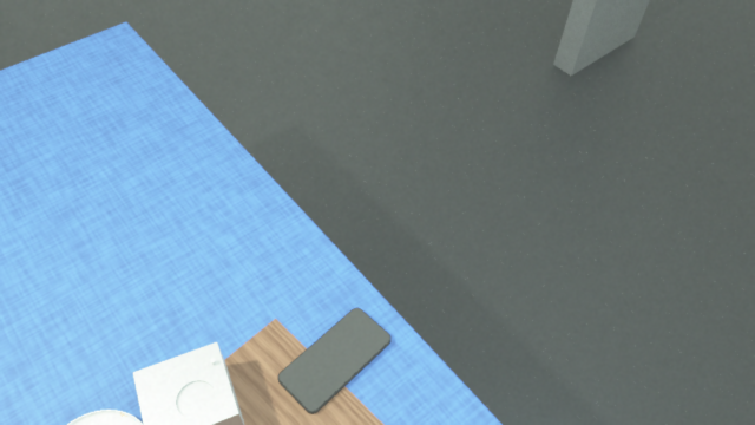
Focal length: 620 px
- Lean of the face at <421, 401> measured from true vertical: 90°
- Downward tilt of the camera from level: 52°
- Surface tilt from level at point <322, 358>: 0°
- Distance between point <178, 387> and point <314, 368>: 17 centimeters
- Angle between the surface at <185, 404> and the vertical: 90°
